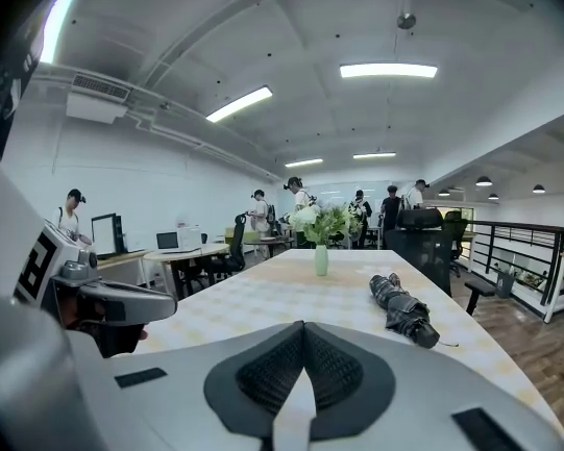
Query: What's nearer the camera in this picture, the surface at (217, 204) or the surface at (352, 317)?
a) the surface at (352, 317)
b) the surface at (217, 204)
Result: a) the surface at (352, 317)
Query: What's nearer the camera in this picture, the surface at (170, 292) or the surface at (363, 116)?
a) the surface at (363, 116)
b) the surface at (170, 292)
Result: b) the surface at (170, 292)
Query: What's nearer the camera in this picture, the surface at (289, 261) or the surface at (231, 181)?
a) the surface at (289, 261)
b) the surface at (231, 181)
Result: a) the surface at (289, 261)
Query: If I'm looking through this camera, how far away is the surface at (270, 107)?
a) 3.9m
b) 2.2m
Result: a) 3.9m
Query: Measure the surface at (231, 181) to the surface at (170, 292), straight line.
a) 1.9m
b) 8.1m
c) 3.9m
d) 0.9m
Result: c) 3.9m
